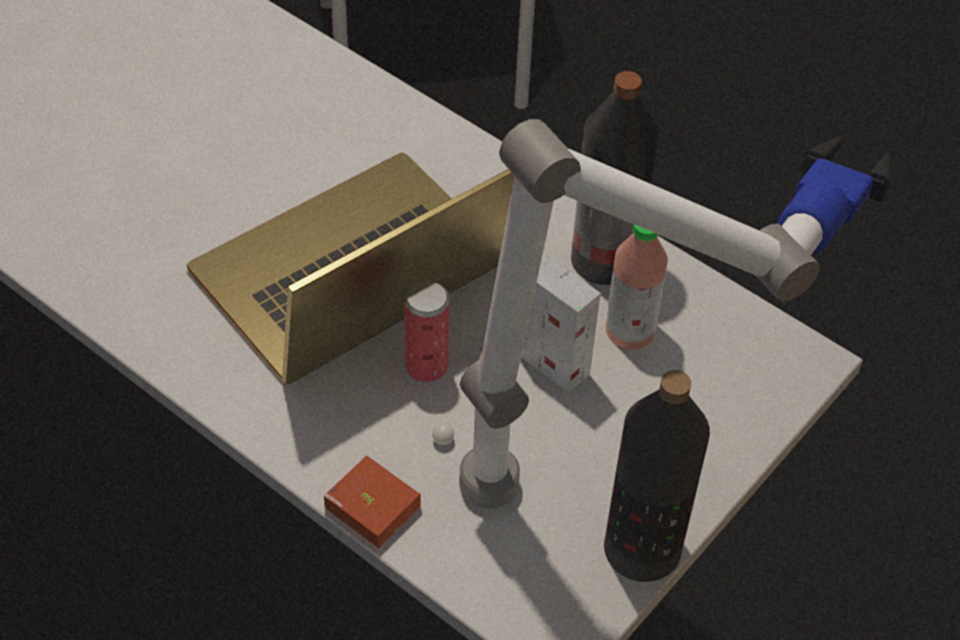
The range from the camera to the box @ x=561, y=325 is 1.86 m.
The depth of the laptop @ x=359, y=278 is 1.83 m.
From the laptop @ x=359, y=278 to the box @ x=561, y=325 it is 0.24 m.
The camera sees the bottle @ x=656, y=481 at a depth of 1.62 m.
